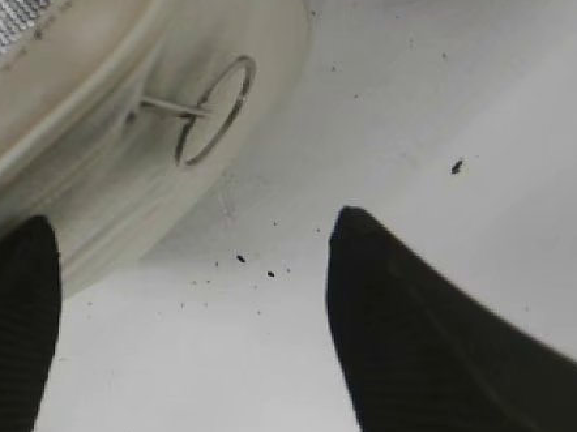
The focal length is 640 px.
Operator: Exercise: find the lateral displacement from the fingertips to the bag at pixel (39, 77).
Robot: left: 0.9 in
